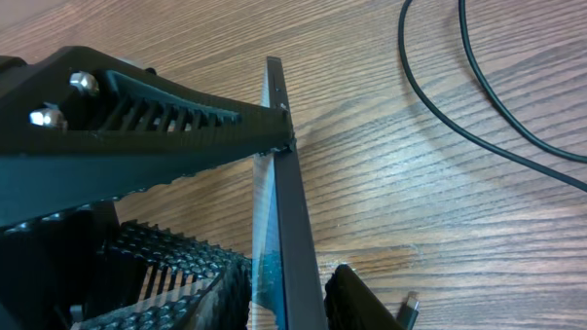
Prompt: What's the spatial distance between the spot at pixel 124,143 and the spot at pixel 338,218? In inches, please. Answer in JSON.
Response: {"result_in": 8.4}

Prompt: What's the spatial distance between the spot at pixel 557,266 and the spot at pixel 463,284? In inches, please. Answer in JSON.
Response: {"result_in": 2.4}

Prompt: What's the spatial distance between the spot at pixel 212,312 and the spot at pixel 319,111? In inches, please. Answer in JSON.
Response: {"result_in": 9.6}

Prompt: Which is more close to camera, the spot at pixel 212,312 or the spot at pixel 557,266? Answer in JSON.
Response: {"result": "spot at pixel 212,312"}

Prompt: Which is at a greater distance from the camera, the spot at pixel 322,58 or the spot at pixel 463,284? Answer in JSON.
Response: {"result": "spot at pixel 322,58"}

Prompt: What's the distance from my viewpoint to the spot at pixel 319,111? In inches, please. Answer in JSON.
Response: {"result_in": 11.5}

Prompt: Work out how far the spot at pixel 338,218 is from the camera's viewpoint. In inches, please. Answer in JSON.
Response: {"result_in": 10.5}

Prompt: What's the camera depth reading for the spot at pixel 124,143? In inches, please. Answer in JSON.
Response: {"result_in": 2.8}

